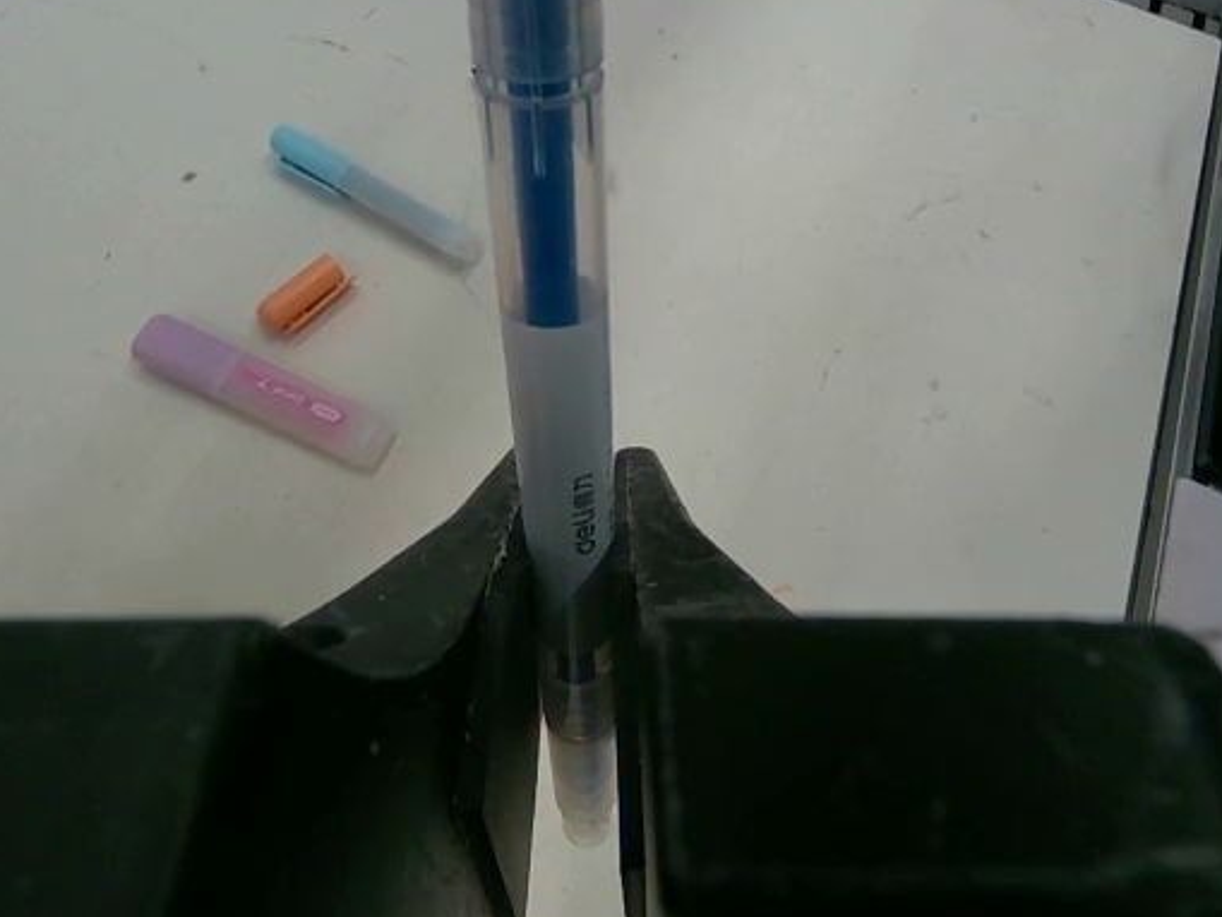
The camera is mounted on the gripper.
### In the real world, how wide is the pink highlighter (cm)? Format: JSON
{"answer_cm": 2.5}

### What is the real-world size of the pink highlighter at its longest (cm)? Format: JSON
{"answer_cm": 11.9}

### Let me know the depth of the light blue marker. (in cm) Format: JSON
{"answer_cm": 45.3}

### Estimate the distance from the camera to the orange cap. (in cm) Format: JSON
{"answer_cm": 41.9}

